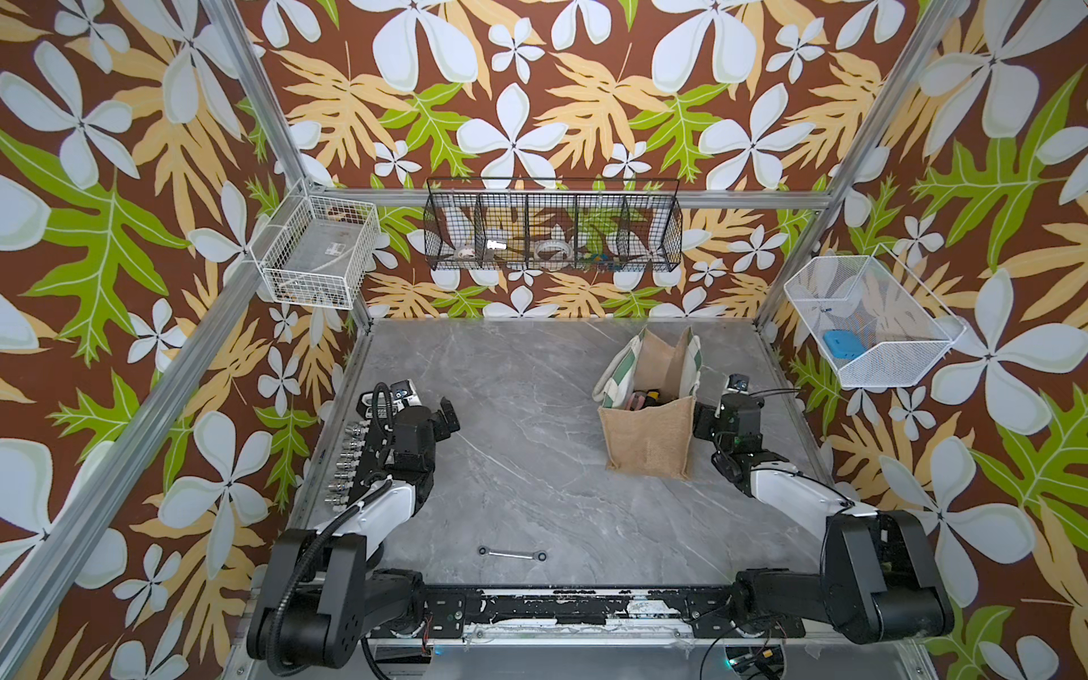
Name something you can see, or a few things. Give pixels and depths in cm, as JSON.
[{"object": "green burlap christmas pouch", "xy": [658, 442], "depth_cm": 86.8}, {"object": "pink art knife upright", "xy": [637, 402], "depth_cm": 99.7}, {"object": "yellow black utility knife", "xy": [651, 398], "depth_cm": 101.9}, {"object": "socket set rail", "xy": [340, 488], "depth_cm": 89.1}, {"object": "white wire basket", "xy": [318, 251], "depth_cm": 86.6}, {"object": "black wire basket", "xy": [528, 223], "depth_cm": 98.1}]
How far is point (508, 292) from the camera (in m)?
1.194
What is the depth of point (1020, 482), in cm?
57.7
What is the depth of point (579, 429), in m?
1.002
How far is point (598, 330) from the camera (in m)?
1.204
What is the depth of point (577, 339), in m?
1.181
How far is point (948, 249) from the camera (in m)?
0.687
